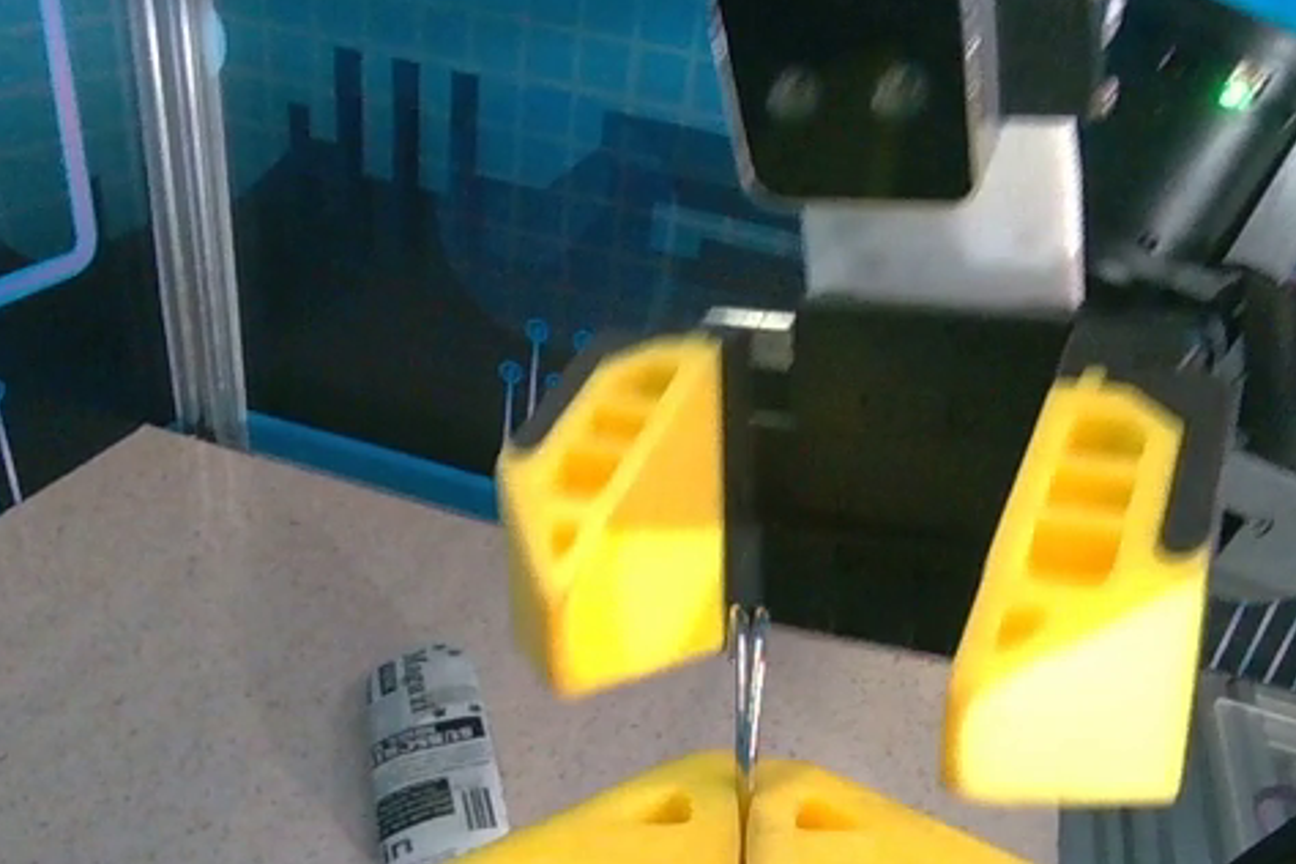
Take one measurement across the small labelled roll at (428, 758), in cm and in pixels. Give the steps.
Real span ≈ 6.1 cm
Edges: (371, 770), (492, 747)
Apparent span = √((492 − 371)² + (770 − 747)²) = 123 px
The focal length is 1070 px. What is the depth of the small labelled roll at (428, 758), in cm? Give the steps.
Distance = focal length × real span / apparent span = 1070 × 6.1 / 123 = 53.1 cm
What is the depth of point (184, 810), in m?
0.529
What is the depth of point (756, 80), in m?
0.165
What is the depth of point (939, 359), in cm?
18.5
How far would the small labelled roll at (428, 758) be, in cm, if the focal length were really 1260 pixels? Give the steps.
Distance = focal length × real span / apparent span = 1260 × 6.1 / 123 = 62.5 cm
